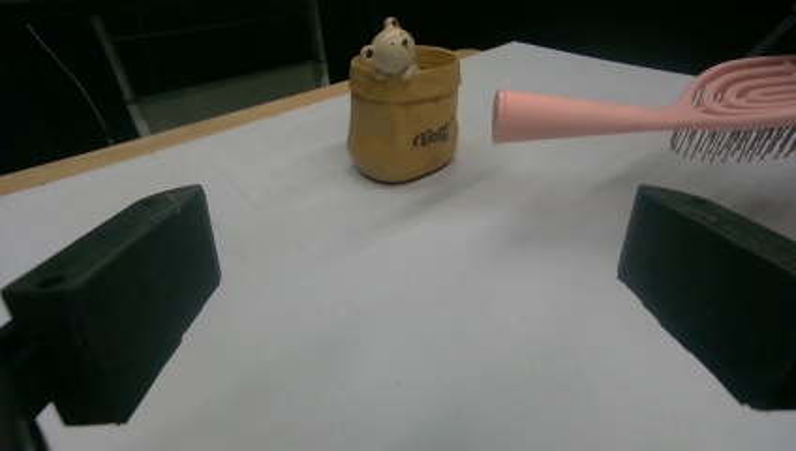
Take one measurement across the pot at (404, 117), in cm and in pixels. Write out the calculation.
Actual size ≈ 7.3 cm
Edge pixels: (352, 112), (455, 116)
Size in the image = √((455 − 352)² + (116 − 112)²) = 103 px
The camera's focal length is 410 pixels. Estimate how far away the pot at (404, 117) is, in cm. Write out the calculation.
Depth = focal length × actual size ÷ size in the image = 410 × 7.3 ÷ 103 = 29.1 cm
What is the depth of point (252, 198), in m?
0.288
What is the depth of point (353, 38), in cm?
184.6
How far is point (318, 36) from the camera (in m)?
1.719
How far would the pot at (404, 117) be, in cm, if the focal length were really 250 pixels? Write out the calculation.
Depth = focal length × actual size ÷ size in the image = 250 × 7.3 ÷ 103 = 17.7 cm
